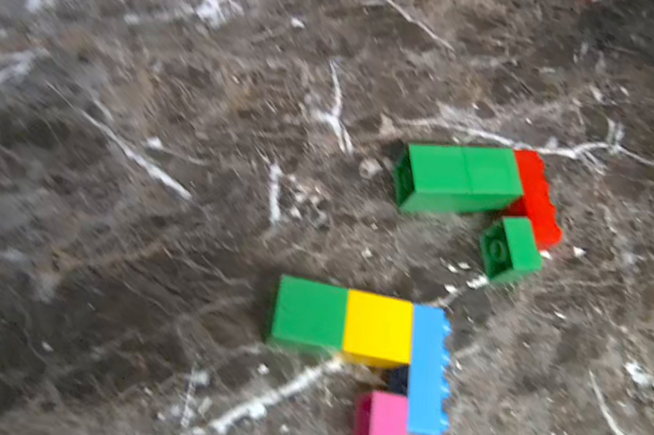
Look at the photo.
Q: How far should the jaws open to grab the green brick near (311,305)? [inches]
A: Just about 1.5 inches.
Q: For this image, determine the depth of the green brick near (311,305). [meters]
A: Its depth is about 0.273 meters.
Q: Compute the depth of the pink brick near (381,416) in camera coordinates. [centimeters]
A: The camera is 25.9 centimeters from the pink brick near (381,416).
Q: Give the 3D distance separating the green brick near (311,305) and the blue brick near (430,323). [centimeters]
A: About 6.9 centimeters, straight-line.
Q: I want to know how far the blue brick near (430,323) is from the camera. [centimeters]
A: I'd say 28.3 centimeters.
